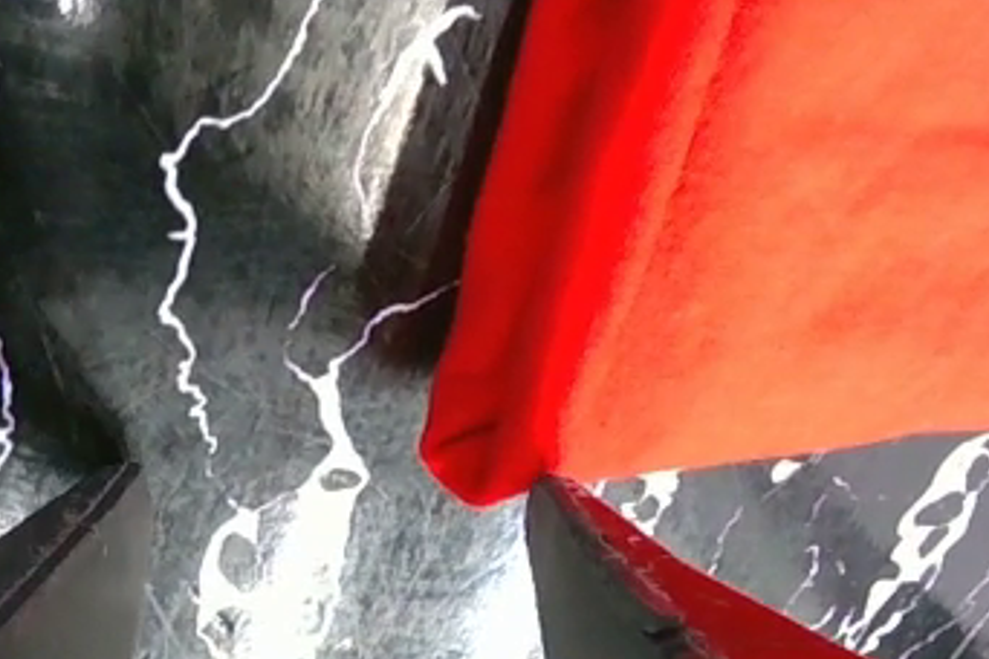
1. Estimate the left/right move needed to align the gripper with the red cloth seen at x=883, y=148. Answer in cm.
Estimate: 7.1 cm right.
2. What depth would a depth sensor at the camera report for the red cloth seen at x=883, y=148, in cm?
Roughly 14.7 cm.
